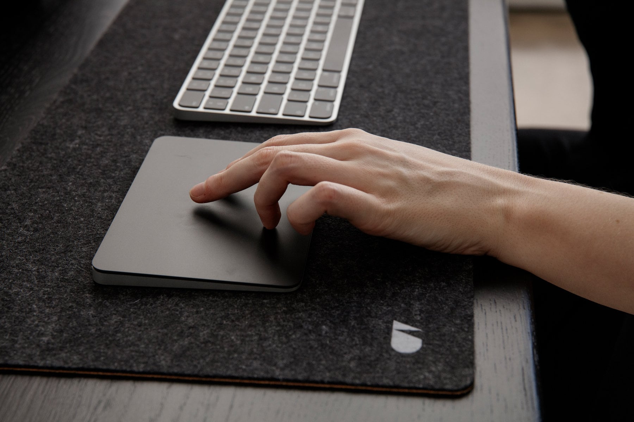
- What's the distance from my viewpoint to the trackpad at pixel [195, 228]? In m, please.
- 0.396 m
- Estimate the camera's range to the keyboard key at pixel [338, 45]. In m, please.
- 0.548 m
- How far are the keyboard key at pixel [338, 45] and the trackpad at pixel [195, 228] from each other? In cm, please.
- 22.6 cm
